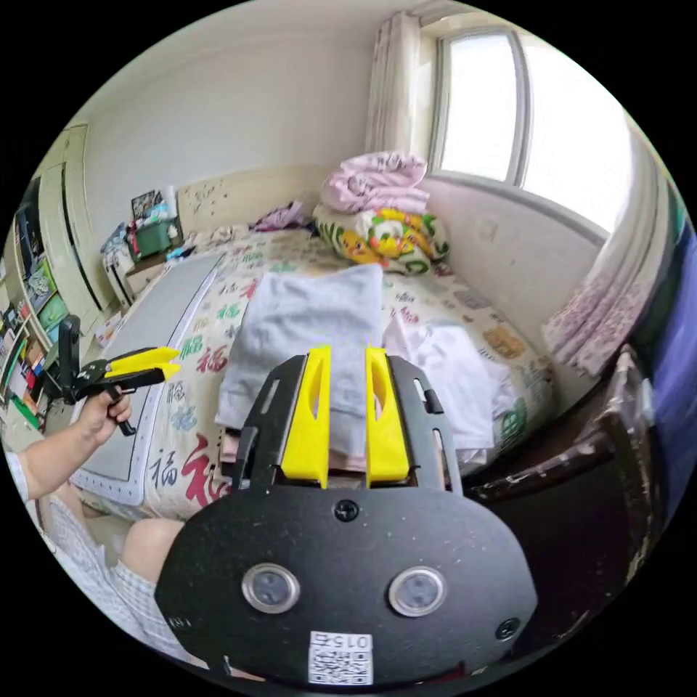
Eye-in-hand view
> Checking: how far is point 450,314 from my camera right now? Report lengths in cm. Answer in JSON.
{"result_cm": 92.6}
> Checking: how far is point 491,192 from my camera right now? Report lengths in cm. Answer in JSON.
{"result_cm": 78.4}
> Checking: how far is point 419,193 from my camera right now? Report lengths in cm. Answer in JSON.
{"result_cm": 97.5}
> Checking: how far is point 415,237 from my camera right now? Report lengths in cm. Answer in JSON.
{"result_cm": 108.4}
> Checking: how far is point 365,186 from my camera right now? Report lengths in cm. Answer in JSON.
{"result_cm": 88.7}
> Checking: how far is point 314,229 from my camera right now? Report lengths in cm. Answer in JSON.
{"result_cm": 172.5}
